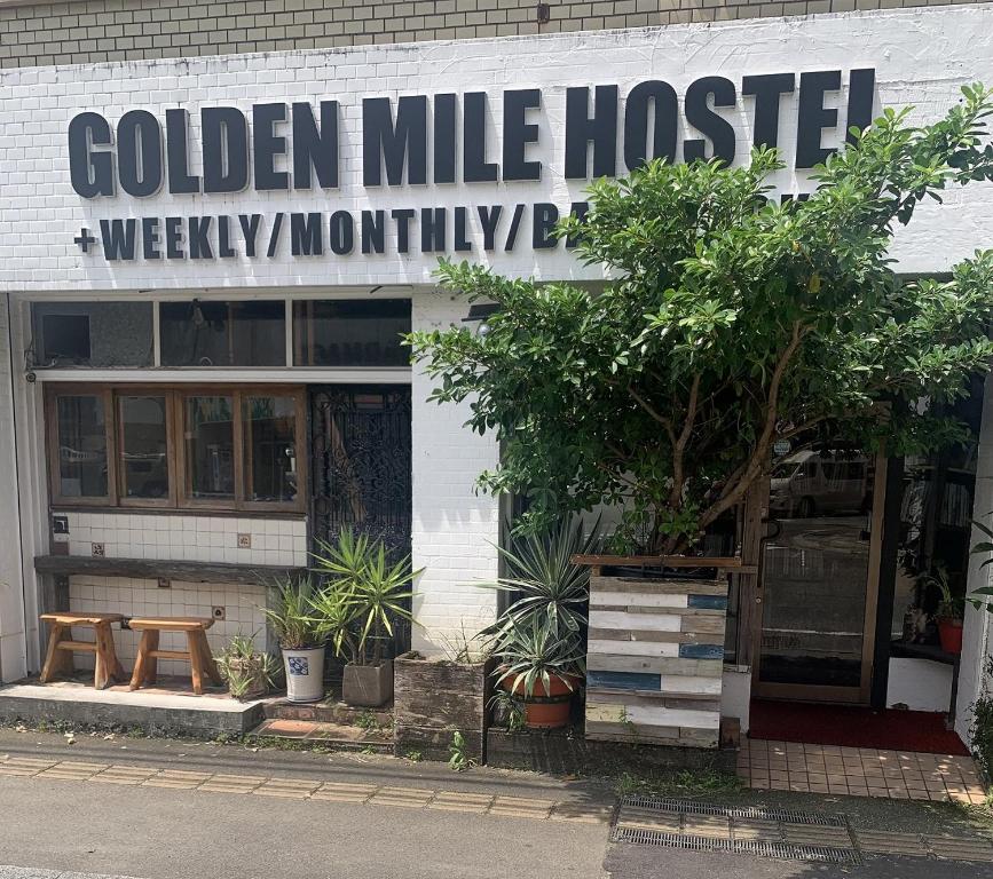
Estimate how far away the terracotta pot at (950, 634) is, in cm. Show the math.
Endpoints: (950, 618), (950, 655)
True size ~ 25.8 cm
Apparent size = 655 - 618 = 37 px
Focal length ~ 840 px
Distance from the camera = focal length * true size / apparent size = 840 * 25.8 / 37 = 585.7 cm
